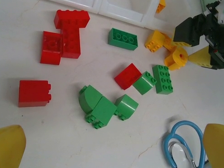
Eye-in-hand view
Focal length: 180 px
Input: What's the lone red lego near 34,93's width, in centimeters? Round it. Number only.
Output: 4
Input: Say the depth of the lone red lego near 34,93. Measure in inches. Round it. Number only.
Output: 10
